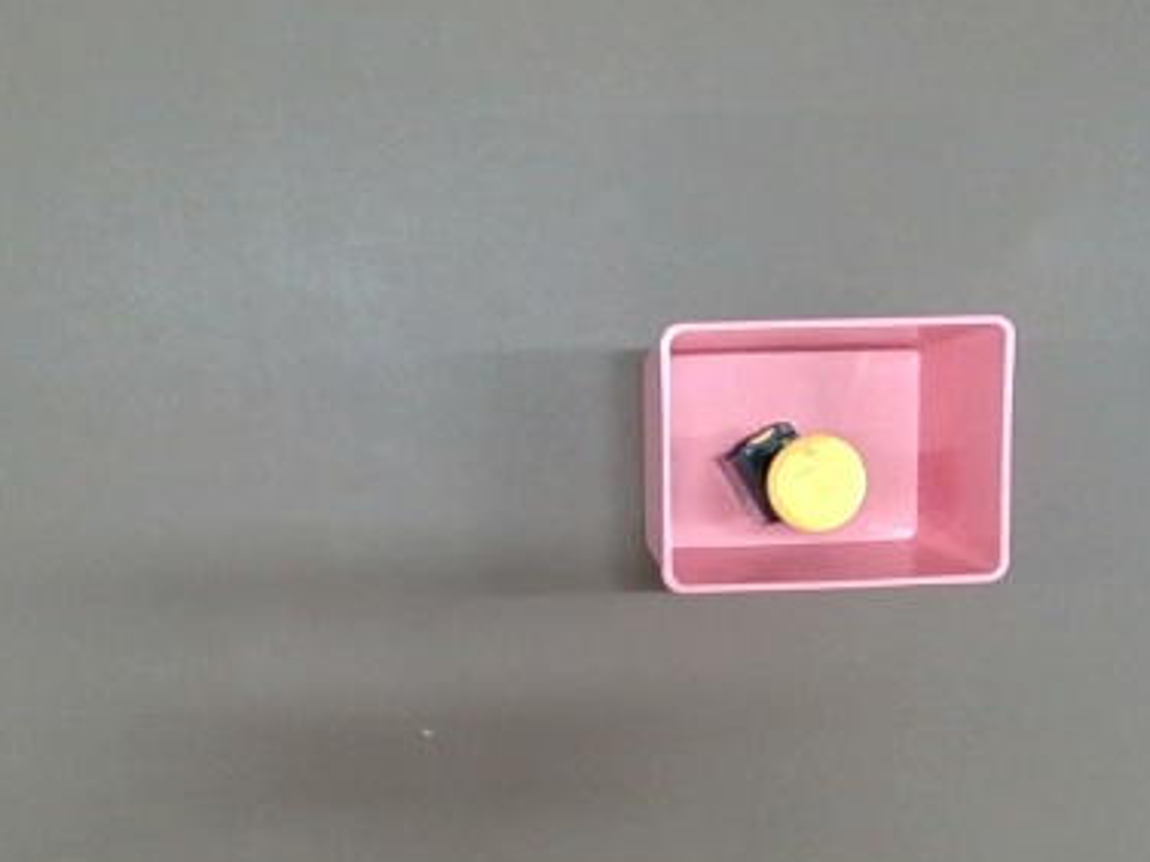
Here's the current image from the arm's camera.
If this photo were flipped top-to-bottom, on which side would the pink tray near <912, 389> appear, left or right? Right.
Which way, right or left, should you tell someone standing behind the camera and facing the same way to turn so the yellow button near <818, 481> is straight ahead? Right.
If the camera swivels sideways, in which direction, right or left, does the yellow button near <818, 481> get centred before it is lost? Right.
